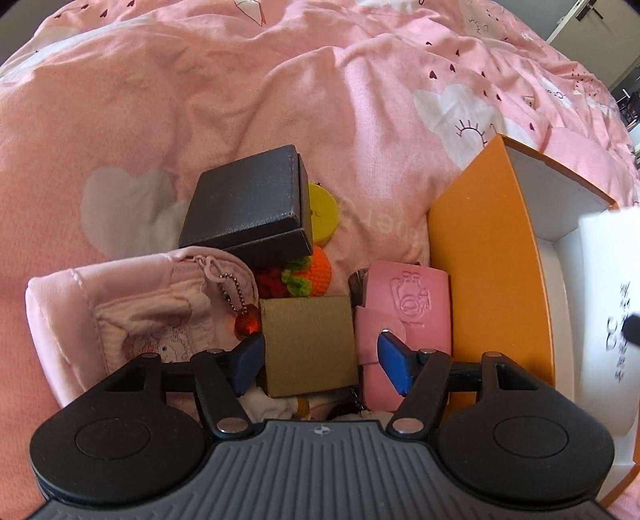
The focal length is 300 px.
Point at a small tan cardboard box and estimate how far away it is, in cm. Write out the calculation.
Location: (308, 344)
Edge pixels: (304, 297), (310, 393)
Size in the image = √((310 − 304)² + (393 − 297)²) = 96 px
True size ≈ 5.6 cm
Distance = focal length × true size ÷ size in the image = 300 × 5.6 ÷ 96 = 17.5 cm
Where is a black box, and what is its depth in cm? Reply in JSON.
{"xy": [248, 208], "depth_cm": 15.7}
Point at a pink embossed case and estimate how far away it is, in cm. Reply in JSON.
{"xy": [404, 308], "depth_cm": 19.2}
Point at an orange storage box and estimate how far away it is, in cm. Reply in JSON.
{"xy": [488, 260], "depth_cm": 17.3}
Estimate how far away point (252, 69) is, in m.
0.220
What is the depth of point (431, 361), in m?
0.091
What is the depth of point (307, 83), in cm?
23.3
